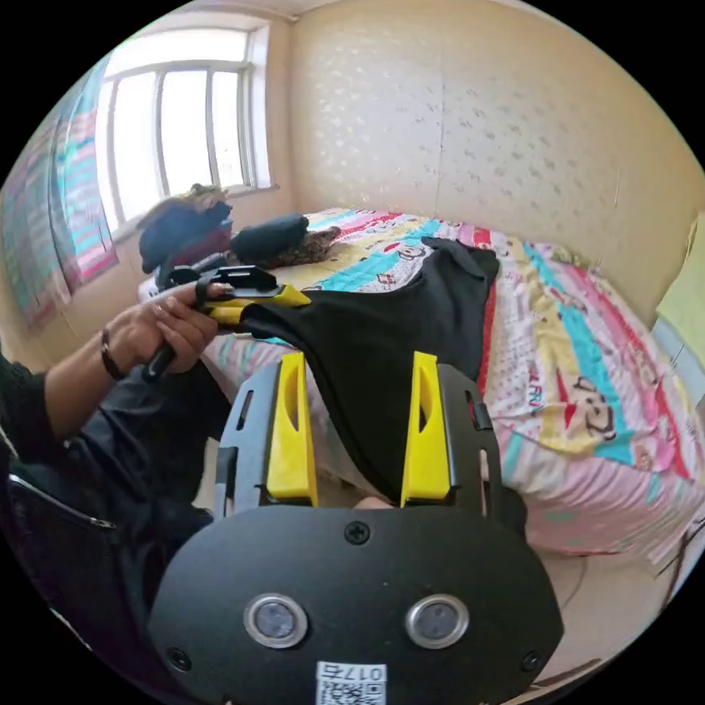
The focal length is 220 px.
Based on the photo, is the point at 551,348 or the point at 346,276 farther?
the point at 346,276

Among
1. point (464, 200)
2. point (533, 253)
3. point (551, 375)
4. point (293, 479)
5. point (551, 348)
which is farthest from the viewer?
point (464, 200)

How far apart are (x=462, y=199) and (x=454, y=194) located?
78mm

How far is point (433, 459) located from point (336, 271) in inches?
28.55

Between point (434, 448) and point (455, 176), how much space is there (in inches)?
80.44

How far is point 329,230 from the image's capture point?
0.856 meters

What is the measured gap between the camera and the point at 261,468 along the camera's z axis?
62 mm

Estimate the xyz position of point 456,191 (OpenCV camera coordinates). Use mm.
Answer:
(823, -1290, 1387)

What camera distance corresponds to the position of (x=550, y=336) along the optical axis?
44.8 centimetres

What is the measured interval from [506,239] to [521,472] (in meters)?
1.689

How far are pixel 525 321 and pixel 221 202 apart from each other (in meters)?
1.136

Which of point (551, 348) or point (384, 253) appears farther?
point (384, 253)

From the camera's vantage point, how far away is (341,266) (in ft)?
2.476

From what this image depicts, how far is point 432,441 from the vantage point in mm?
70

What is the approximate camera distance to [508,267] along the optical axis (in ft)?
2.698

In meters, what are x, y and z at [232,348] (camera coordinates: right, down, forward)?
(-0.275, -0.011, 0.465)

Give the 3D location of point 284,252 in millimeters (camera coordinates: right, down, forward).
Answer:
(-258, -381, 772)

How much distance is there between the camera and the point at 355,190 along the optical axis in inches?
70.33

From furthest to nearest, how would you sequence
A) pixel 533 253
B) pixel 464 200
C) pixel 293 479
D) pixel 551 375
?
pixel 464 200 → pixel 533 253 → pixel 551 375 → pixel 293 479

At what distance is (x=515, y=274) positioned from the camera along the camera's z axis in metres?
0.736

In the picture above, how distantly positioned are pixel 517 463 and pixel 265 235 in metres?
0.926

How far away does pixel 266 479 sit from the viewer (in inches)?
2.34
